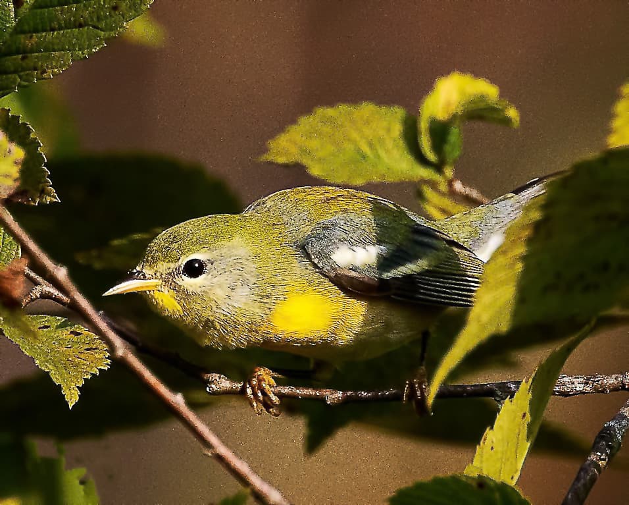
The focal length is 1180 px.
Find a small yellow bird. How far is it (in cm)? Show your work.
Position in the image: (318, 271)
Edge pixels: (108, 294), (542, 189)
Span in pixels = √((542 − 108)² + (294 − 189)²) = 447 px
Real span ≈ 9.9 cm
Distance from the camera = focal length × real span / span in pixels = 1180 × 9.9 / 447 = 26.1 cm
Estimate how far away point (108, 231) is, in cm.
24.4
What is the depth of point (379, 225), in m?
0.276
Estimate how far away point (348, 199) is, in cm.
28.1
